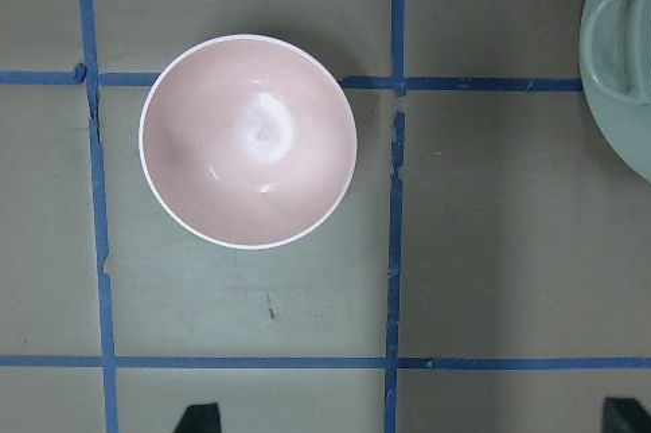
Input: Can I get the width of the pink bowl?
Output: 5.9 in
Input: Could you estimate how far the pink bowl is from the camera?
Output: 19.1 in
